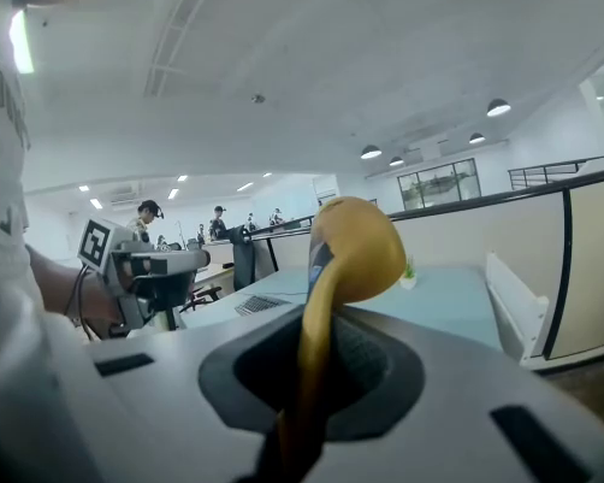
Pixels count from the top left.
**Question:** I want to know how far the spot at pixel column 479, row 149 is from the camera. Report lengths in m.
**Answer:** 4.05 m

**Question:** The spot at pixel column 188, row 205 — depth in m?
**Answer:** 6.22 m

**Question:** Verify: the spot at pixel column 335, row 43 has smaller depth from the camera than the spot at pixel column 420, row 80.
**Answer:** yep

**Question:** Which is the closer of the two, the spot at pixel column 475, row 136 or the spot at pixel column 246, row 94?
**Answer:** the spot at pixel column 246, row 94

